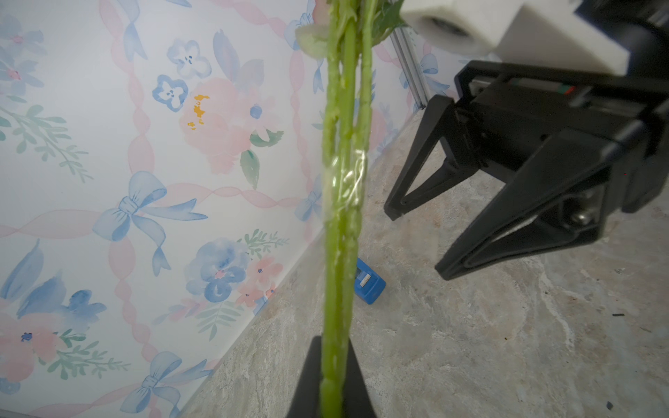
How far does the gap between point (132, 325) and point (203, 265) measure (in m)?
0.170

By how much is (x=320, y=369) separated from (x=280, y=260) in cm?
60.1

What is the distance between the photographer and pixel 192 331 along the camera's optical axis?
22.05 inches

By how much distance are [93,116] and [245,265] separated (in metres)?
0.398

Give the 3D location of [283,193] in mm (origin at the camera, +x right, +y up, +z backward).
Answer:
(-125, 48, -628)

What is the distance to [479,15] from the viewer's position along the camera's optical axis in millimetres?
77

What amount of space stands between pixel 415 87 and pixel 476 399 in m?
0.796

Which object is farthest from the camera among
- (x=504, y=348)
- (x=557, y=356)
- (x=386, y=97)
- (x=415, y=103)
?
(x=415, y=103)

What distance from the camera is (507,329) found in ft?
1.003

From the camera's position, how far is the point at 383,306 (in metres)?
0.426

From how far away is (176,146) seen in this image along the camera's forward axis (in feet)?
1.590

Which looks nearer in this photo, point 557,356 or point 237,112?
point 557,356

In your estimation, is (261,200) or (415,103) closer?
(261,200)

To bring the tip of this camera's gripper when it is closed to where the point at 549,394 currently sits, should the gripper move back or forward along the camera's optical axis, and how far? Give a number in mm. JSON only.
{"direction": "forward", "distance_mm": 156}

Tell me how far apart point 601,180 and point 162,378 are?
766 millimetres

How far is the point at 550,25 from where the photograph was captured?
0.276ft

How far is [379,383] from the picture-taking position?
35.2 centimetres

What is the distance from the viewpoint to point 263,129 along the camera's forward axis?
572 mm

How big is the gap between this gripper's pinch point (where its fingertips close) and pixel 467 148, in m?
0.157

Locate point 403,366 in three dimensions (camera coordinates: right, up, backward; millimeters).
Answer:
(109, -214, -348)

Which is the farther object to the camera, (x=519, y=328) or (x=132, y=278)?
(x=132, y=278)

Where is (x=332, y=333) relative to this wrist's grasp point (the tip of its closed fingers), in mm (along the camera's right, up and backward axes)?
(1, 18, 28)

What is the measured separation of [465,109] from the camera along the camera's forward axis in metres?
0.160

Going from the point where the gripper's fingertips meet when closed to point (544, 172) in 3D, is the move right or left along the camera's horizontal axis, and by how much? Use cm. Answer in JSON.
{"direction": "right", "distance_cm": 9.4}

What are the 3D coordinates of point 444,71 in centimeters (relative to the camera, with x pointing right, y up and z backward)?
(35.0, 40.5, -71.9)

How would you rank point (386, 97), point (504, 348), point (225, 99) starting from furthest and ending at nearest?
point (386, 97) > point (225, 99) > point (504, 348)

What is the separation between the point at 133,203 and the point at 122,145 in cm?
10.4
